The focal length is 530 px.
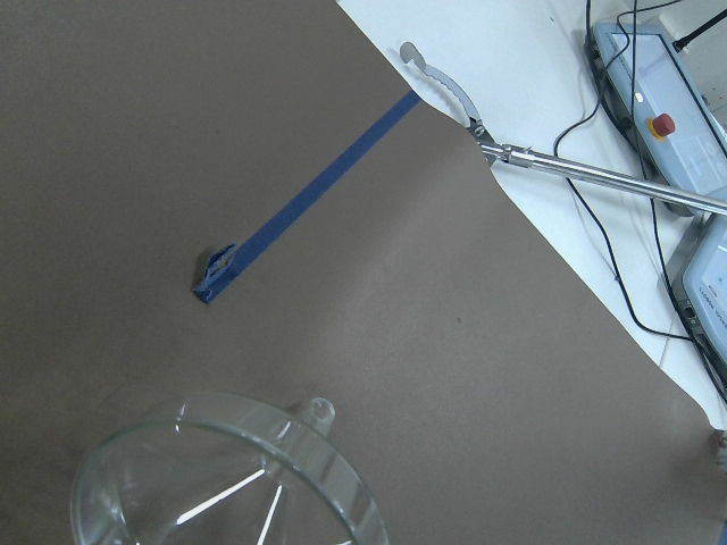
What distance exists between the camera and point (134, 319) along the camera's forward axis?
0.238 metres

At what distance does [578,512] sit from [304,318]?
0.707ft

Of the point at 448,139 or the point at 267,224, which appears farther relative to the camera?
the point at 448,139

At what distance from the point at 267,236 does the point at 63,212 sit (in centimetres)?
9.6

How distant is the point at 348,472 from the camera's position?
0.174 m

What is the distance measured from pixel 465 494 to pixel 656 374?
8.46 inches

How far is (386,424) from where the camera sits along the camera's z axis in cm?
28.4

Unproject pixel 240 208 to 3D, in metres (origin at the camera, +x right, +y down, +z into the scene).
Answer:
(-0.066, -0.036, 0.282)

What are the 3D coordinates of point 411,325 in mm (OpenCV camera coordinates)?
(29, 30, 313)

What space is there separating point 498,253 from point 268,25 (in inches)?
8.37

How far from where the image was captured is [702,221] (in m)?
0.748

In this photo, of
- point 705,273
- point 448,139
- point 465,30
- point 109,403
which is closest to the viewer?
point 109,403

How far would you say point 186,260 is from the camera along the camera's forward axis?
258 mm

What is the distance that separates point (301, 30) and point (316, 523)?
0.964 ft

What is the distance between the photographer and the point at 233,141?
0.293 m

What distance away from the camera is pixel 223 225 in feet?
0.898

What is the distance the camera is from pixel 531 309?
0.368 meters

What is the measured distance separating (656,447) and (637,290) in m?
0.274

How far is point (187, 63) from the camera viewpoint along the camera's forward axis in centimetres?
29.4

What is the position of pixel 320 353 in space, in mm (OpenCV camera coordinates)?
(-23, 42, 278)

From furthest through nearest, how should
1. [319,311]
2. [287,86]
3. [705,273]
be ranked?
[705,273] → [287,86] → [319,311]

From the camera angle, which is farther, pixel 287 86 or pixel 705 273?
pixel 705 273

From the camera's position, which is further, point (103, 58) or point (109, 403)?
point (103, 58)
